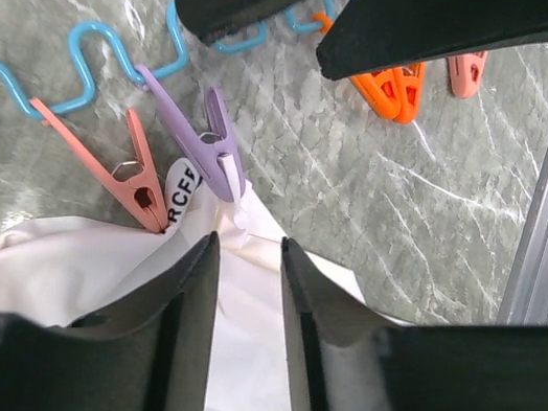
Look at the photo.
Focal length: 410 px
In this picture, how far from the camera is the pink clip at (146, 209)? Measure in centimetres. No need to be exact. Roughly 19 cm.
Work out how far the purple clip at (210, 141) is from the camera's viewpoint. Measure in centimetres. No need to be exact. Roughly 21 cm.
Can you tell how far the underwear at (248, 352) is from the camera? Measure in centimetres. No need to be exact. Roughly 22 cm.
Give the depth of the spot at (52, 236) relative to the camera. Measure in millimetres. Roughly 178 mm.
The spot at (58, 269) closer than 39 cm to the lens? Yes.
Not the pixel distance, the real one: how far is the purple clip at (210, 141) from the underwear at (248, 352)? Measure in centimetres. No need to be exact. Roughly 11 cm.
